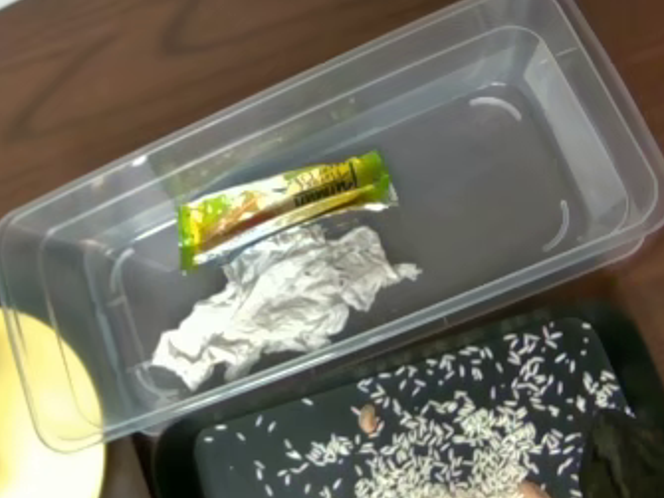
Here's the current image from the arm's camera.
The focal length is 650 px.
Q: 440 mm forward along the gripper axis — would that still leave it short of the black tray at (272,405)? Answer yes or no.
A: No
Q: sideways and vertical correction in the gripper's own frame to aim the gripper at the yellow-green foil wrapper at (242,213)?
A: Left: 1.0 cm, then down: 8.5 cm
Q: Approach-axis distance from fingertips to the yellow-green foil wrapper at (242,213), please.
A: 29.0 cm
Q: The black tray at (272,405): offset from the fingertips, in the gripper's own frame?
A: Right: 0.8 cm, then down: 19.2 cm, then forward: 24.3 cm
